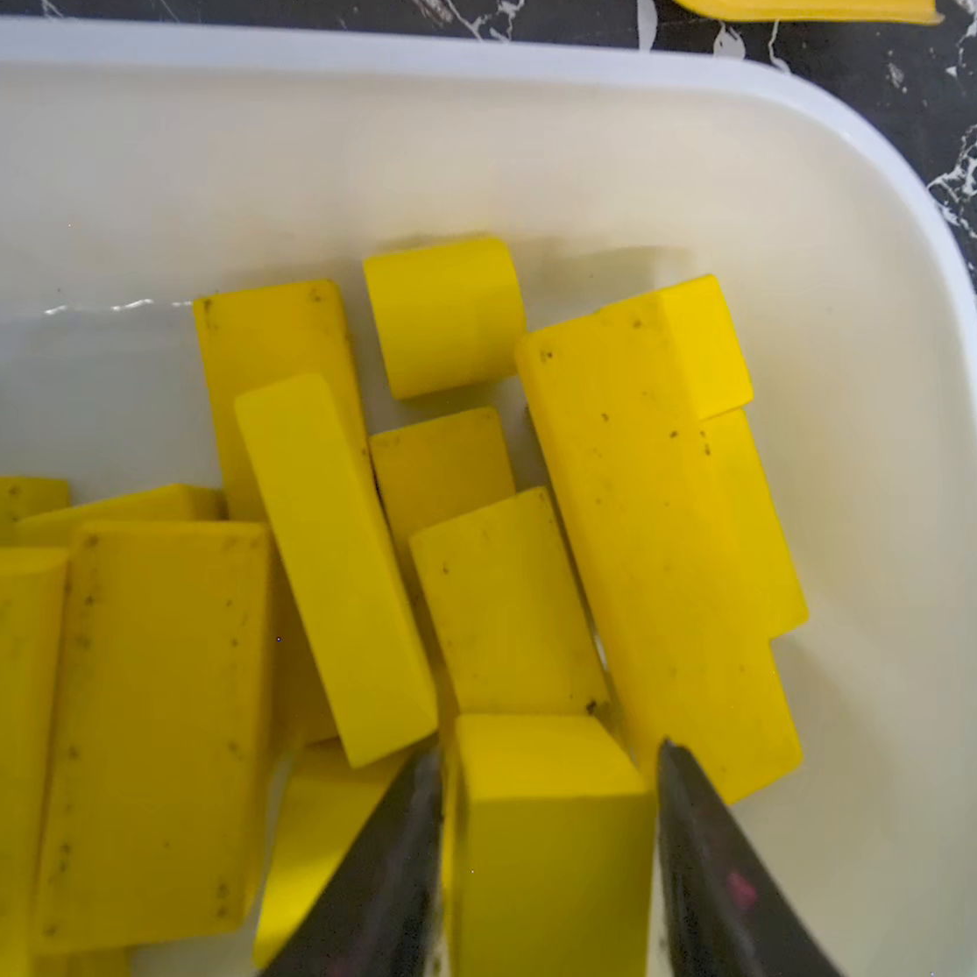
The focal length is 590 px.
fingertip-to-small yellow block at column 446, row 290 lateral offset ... 2.2 centimetres to the left.
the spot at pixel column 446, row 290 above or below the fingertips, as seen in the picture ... Above.
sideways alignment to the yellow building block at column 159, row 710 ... 6.1 centimetres to the left.
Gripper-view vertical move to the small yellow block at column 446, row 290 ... Up.
